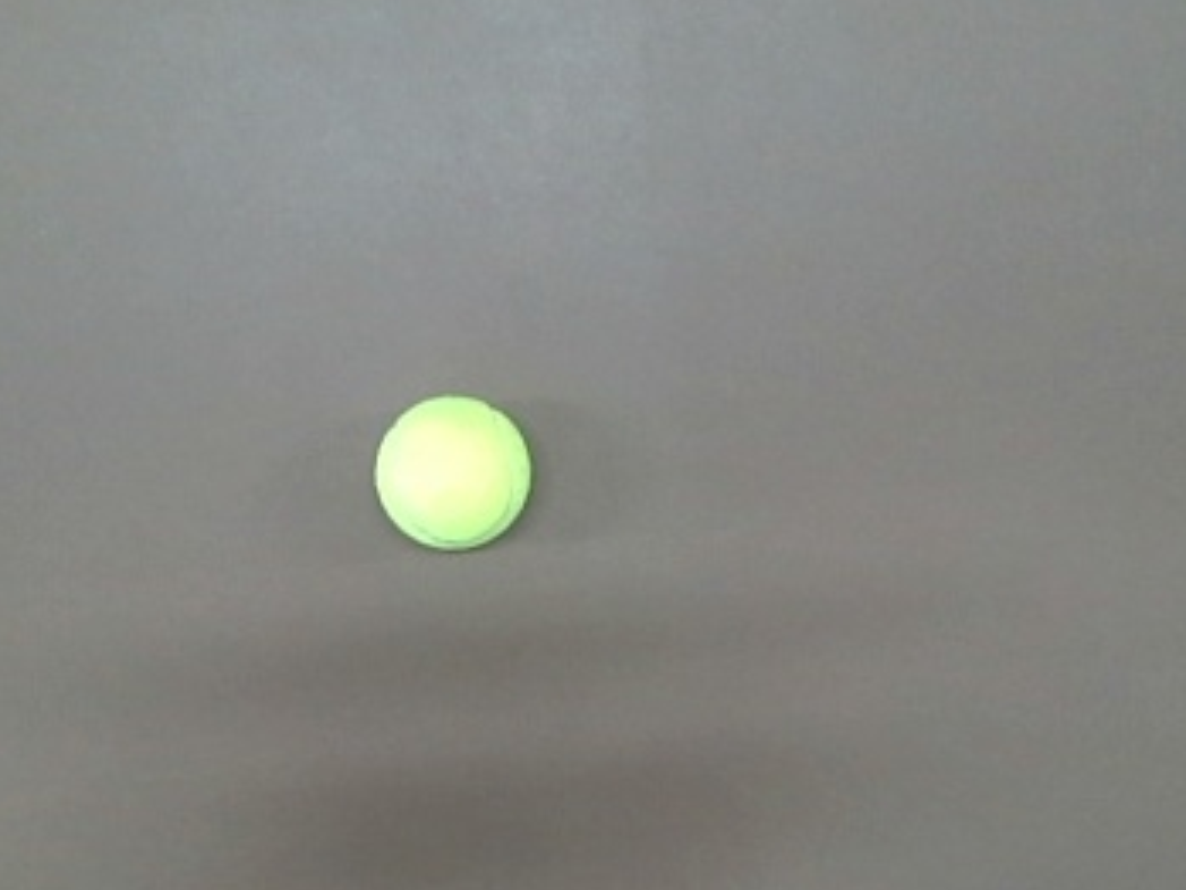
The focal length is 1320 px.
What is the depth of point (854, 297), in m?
0.582
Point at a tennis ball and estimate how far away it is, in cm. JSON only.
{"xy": [450, 473], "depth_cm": 54.3}
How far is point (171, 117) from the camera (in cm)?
56.6
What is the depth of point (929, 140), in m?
0.570
